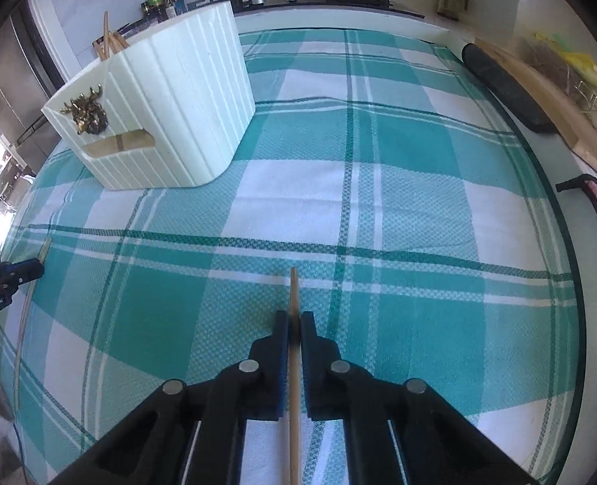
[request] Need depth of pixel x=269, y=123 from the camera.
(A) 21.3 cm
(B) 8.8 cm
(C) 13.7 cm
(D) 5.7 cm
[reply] (A) 21.3 cm
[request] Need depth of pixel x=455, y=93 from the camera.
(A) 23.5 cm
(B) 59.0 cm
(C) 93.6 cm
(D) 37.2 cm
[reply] (A) 23.5 cm
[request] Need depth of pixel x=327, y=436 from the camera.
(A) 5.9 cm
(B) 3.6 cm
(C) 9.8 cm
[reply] (C) 9.8 cm
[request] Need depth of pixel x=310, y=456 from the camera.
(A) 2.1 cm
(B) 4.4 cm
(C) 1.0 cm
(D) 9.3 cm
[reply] (D) 9.3 cm
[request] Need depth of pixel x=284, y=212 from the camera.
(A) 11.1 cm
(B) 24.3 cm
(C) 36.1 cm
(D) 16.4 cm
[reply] (D) 16.4 cm
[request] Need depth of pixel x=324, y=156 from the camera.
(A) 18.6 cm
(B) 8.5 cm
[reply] (A) 18.6 cm
